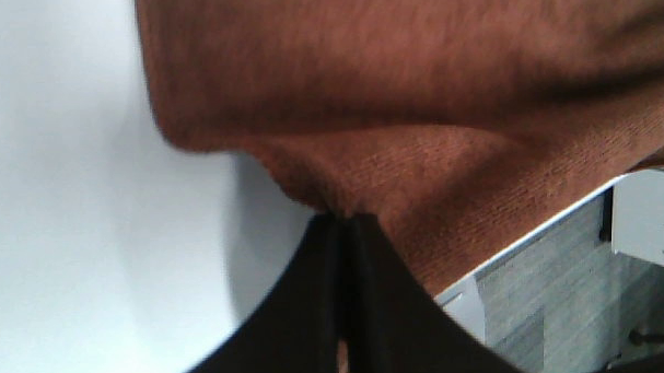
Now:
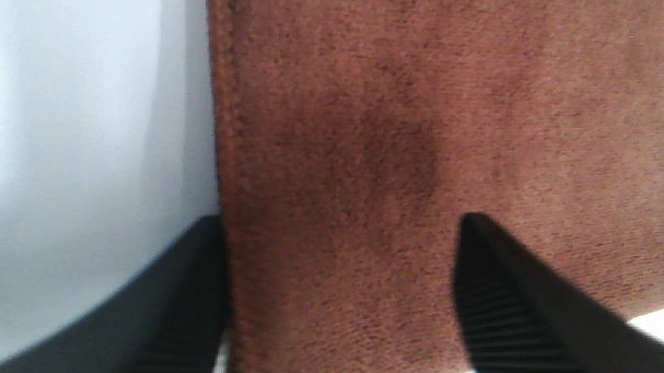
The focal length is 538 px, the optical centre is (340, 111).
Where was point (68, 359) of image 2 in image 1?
on the gripper
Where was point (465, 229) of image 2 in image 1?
on the gripper
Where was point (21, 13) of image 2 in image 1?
out of view
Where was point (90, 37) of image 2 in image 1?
out of view
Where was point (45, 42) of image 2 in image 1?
out of view
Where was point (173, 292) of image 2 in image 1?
on the gripper
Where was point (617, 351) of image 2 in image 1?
on the gripper
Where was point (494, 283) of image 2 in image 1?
on the gripper
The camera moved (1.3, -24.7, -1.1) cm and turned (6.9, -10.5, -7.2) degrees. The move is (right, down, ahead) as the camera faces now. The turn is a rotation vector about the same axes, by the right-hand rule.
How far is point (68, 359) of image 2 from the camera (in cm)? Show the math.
In image 1: it moves with the camera, so can't triangulate
Estimated depth ≈ 6.7 cm
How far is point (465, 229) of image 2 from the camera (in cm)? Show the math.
In image 1: it moves with the camera, so can't triangulate
Estimated depth ≈ 11.5 cm
